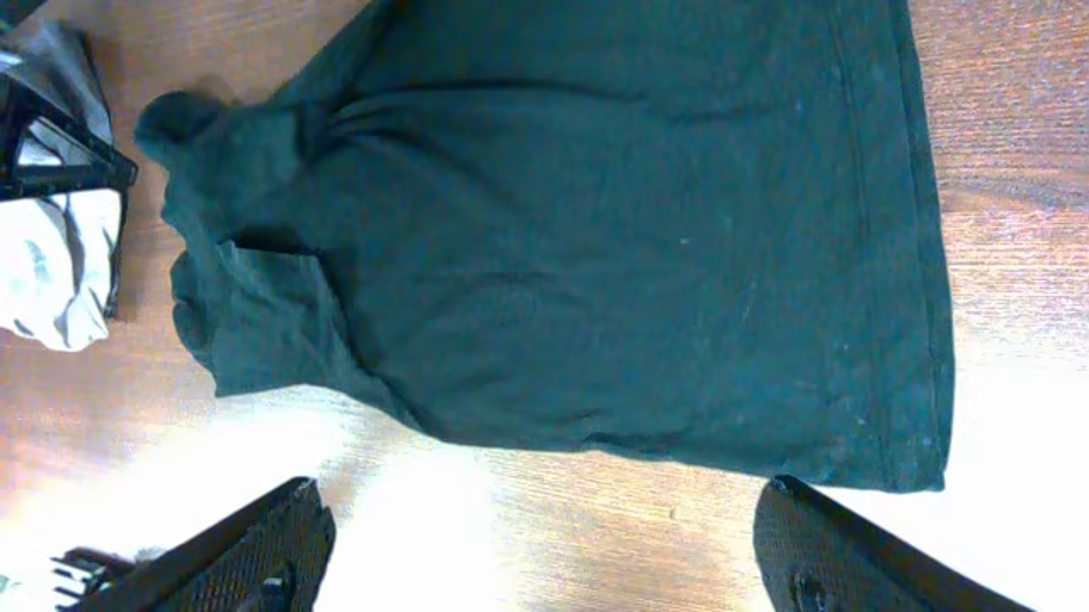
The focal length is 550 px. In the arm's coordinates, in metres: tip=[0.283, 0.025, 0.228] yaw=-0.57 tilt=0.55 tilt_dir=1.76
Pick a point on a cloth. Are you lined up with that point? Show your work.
Cloth: pixel (557, 228)
Where the gripper would land: (702, 351)
Gap right in the picture: about -0.088 m
Gap up in the picture: about 0.073 m
Picture right, in the arm's axes = (cos(yaw), sin(yaw)) = (cos(-0.57), sin(-0.57)) = (0.842, -0.540)
Picture up, in the arm's axes = (-sin(yaw), cos(yaw)) = (0.540, 0.842)
Move = gap right * picture right + gap up * picture up = -0.088 * (0.842, -0.540) + 0.073 * (0.540, 0.842) = (-0.035, 0.109) m
Goal = tip + move = (0.283, 0.025) + (-0.035, 0.109) = (0.248, 0.134) m
Distance to move = sqrt((-0.035)^2 + 0.109^2) = 0.114 m
Lined up (within 0.02 m)? 0.114 >= 0.02, so no
